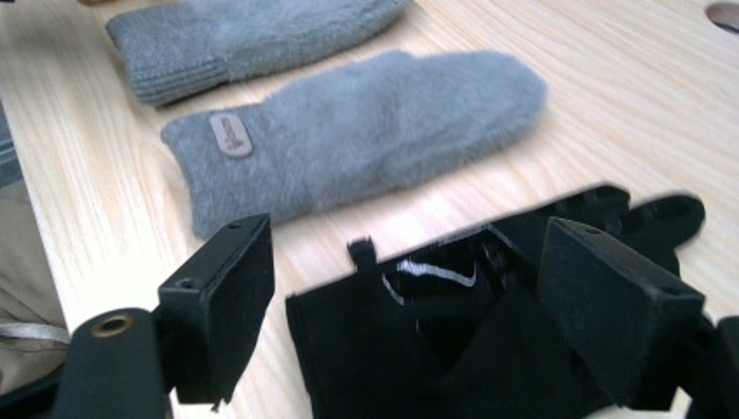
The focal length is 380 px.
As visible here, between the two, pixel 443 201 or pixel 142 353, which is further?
pixel 443 201

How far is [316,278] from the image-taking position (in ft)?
0.642

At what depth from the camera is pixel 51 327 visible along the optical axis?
12.22 inches

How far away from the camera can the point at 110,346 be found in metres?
0.057

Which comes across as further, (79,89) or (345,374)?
(79,89)

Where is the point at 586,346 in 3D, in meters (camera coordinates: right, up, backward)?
(0.045, -0.029, -0.079)

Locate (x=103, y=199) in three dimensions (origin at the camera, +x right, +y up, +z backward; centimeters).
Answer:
(-15.6, 0.6, -22.1)

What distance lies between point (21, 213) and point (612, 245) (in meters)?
0.434

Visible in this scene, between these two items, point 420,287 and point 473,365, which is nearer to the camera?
point 473,365

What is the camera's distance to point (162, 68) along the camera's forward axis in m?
0.240

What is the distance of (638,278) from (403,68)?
0.195 metres

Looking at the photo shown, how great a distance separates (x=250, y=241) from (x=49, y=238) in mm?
196

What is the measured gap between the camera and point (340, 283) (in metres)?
0.183

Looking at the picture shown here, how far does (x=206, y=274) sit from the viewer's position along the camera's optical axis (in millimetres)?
69

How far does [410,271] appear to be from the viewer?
18.9cm

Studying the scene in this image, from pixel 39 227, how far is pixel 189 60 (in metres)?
0.132

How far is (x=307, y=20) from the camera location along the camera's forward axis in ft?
0.882
